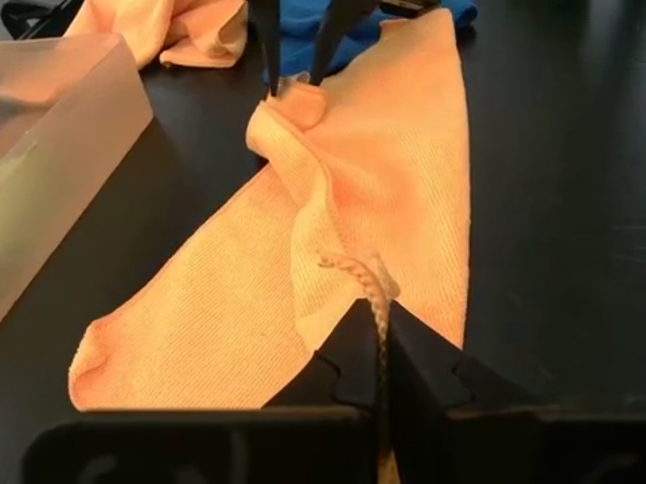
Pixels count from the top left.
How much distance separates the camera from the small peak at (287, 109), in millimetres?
305mm
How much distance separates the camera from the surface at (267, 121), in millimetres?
281mm
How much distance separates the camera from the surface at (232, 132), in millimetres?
350mm
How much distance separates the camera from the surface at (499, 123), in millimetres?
294mm
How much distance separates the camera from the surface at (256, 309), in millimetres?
232mm
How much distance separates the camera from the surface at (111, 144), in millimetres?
342mm
